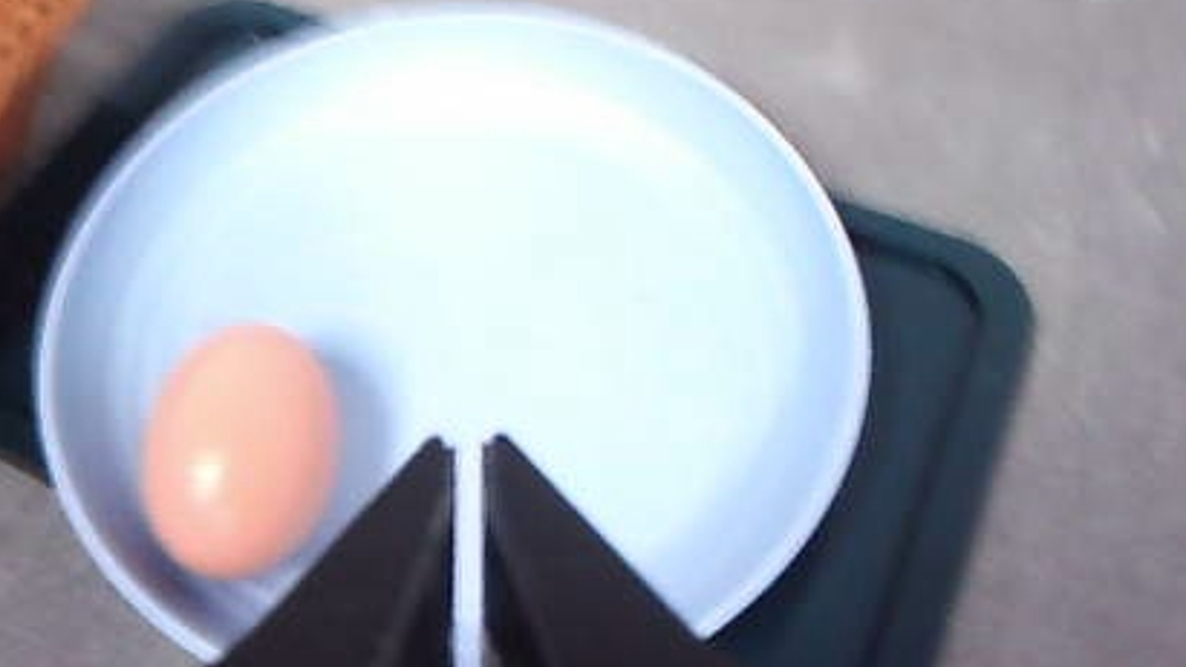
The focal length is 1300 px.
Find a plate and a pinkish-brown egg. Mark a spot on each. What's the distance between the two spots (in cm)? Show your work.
Plate: at (512, 215), depth ≈ 36.1 cm
Pinkish-brown egg: at (243, 431), depth ≈ 28.3 cm
Gap across the image ≈ 7.5 cm
Depth gap = 36.1 − 28.3 = 7.8 cm
Distance = √(gap across the image² + depth gap²) = √(7.5² + 7.8²) = 10.8 cm
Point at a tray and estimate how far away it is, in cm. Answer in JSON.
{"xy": [846, 633], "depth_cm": 28.9}
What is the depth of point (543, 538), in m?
0.100
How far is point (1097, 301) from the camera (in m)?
0.343
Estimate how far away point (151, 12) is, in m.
0.435
